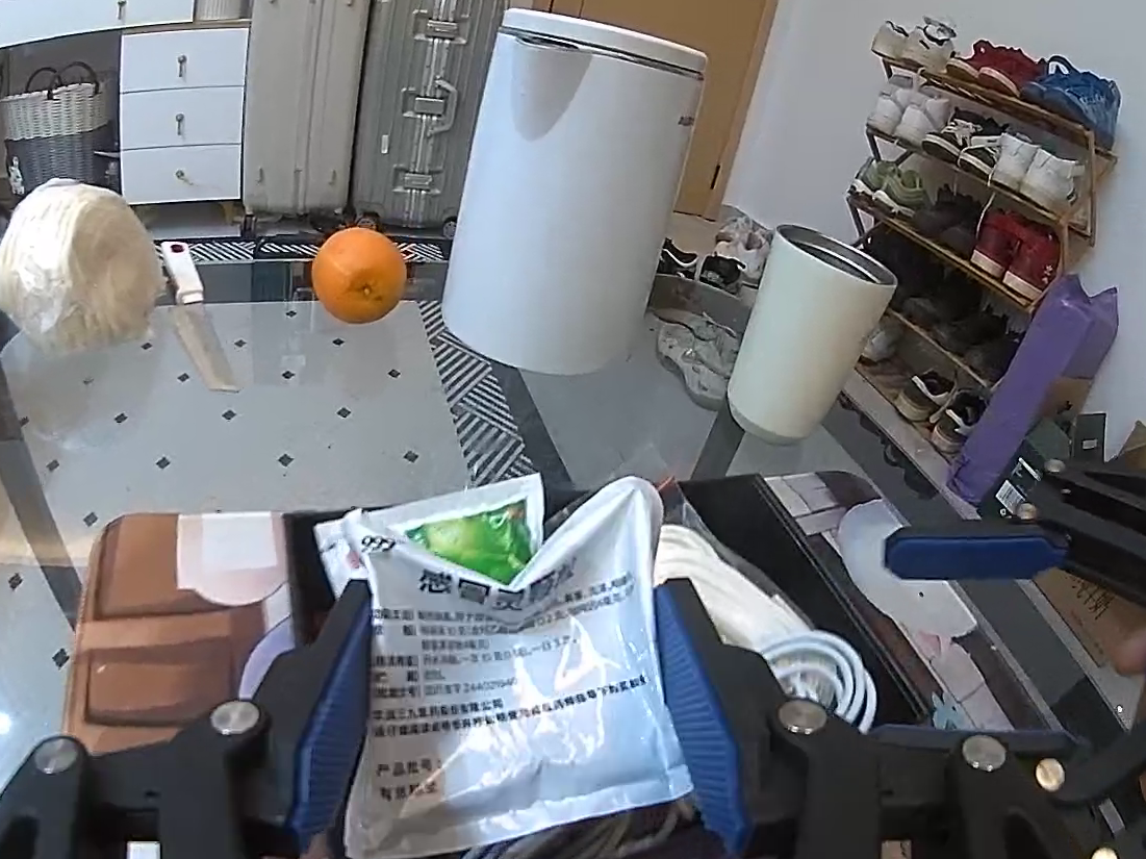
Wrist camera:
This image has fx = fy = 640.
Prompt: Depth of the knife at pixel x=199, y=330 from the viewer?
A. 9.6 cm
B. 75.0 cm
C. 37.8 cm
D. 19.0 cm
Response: C.

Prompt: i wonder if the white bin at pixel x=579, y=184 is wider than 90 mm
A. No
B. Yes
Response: B.

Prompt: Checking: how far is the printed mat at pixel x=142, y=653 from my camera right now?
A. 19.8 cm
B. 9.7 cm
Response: A.

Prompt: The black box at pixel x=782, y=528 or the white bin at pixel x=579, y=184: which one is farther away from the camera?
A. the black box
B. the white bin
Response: B.

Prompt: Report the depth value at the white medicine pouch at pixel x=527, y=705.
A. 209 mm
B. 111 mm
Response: B.

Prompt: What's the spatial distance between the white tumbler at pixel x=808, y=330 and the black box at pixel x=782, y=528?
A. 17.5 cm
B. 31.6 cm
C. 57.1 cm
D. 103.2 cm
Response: A.

